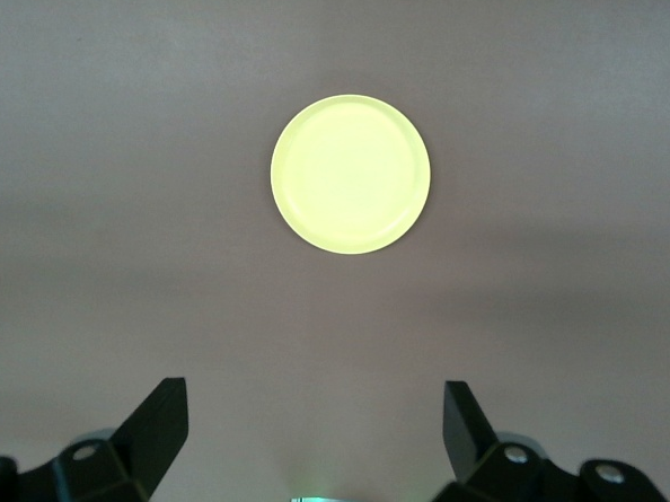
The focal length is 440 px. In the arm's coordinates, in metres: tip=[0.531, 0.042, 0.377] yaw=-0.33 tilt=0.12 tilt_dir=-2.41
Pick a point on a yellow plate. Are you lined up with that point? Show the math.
Yellow plate: at (350, 163)
Where the gripper would land: (355, 213)
Error right in the image ≈ -0.004 m
Error up in the image ≈ 0.062 m
Image right, in the arm's axes = (cos(yaw), sin(yaw)) = (cos(-0.33), sin(-0.33)) = (0.946, -0.324)
Image up, in the arm's axes = (-sin(yaw), cos(yaw)) = (0.324, 0.946)
Move = error right × image right + error up × image up = -0.004 × (0.946, -0.324) + 0.062 × (0.324, 0.946) = (0.016, 0.060) m
Target = tip + move = (0.531, 0.042) + (0.016, 0.060) = (0.547, 0.102) m
Distance to move = √(0.016² + 0.060²) = 0.062 m
Lined up (within 0.02 m)? 0.062 ≥ 0.02, so no
